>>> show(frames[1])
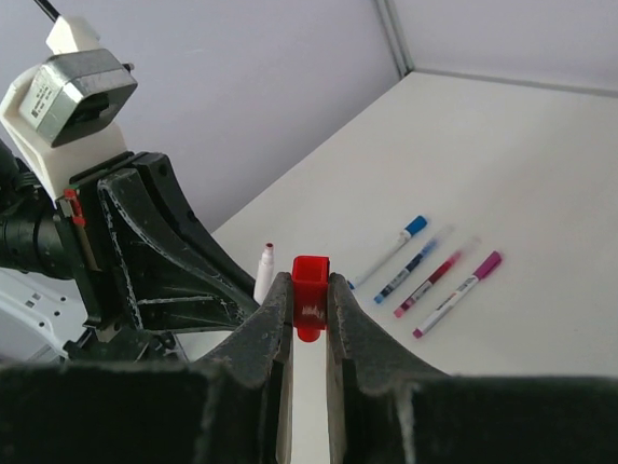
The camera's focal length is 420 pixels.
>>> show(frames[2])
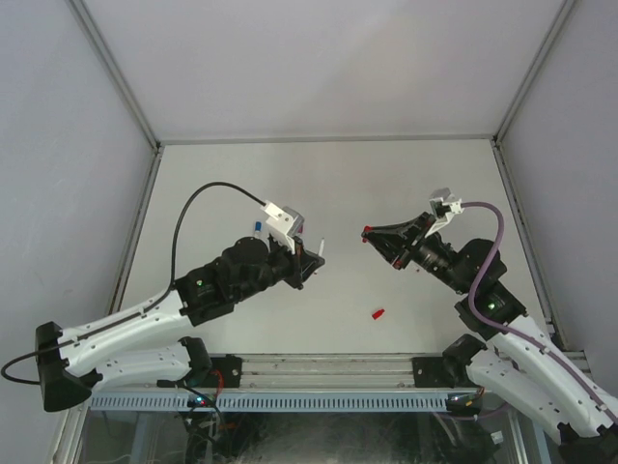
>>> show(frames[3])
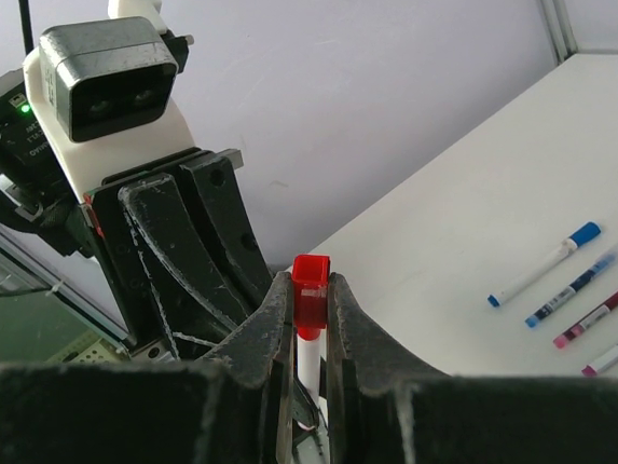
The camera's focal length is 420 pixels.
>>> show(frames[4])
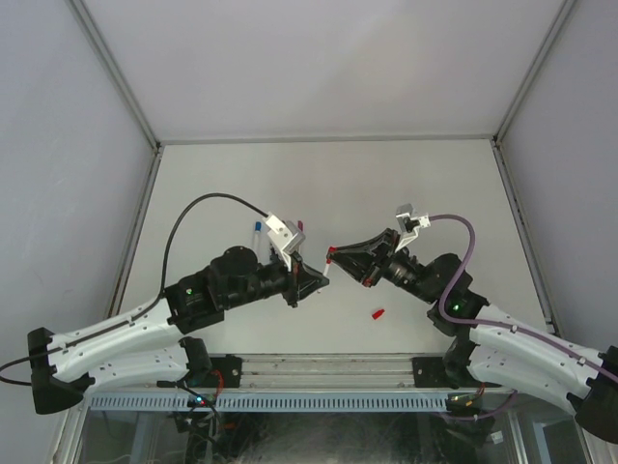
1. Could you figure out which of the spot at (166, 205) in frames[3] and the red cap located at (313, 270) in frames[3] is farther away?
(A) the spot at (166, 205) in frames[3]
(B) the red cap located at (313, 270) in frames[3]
A
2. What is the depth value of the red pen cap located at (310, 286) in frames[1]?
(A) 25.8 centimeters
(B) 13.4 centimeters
B
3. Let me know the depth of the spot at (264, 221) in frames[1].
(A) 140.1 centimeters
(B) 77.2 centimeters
B
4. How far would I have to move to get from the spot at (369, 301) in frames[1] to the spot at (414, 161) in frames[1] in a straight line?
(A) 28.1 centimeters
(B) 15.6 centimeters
A
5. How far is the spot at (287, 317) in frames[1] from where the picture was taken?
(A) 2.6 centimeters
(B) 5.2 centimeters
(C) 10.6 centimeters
C
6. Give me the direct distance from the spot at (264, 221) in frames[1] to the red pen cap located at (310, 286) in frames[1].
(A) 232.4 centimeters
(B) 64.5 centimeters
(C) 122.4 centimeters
B
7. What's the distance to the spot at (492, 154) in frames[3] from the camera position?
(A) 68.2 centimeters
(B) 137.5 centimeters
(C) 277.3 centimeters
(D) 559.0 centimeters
A
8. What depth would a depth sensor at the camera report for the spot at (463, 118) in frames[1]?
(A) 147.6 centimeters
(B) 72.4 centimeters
B
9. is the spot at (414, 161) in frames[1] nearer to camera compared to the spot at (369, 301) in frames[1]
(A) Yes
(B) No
B
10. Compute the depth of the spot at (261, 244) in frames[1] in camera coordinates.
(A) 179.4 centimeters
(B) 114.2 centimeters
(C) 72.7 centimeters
C
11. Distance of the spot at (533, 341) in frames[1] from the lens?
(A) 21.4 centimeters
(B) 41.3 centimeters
B
